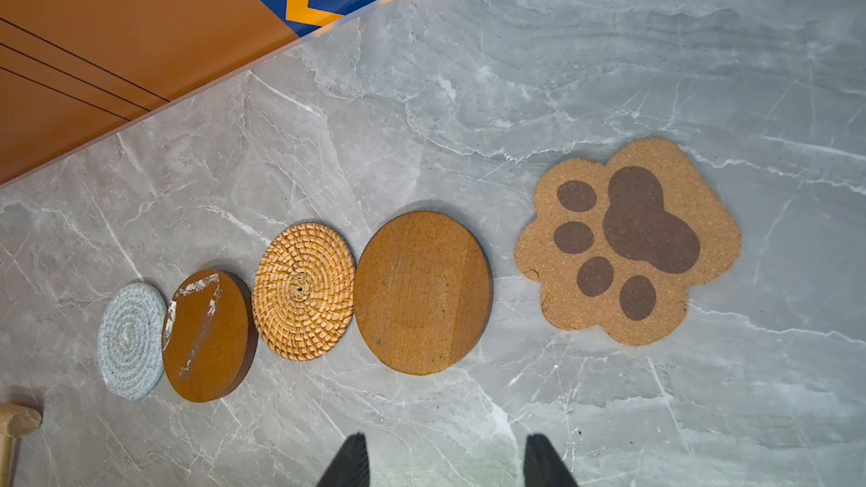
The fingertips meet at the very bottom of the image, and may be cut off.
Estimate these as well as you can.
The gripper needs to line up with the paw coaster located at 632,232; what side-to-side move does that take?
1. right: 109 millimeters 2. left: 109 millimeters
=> 1.
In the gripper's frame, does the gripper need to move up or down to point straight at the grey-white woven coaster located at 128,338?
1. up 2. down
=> 2.
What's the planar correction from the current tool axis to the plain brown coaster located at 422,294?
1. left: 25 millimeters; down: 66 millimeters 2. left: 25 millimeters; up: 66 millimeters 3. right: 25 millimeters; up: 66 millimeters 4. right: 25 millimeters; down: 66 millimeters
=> 1.
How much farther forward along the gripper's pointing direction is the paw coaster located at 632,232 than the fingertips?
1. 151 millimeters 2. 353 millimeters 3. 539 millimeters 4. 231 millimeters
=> 1.
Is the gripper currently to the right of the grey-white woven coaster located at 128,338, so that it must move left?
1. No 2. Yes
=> 2.
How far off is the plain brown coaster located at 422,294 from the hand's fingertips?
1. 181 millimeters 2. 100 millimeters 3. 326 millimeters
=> 1.
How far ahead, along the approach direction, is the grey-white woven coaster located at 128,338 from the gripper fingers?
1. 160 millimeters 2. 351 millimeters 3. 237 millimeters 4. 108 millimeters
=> 3.
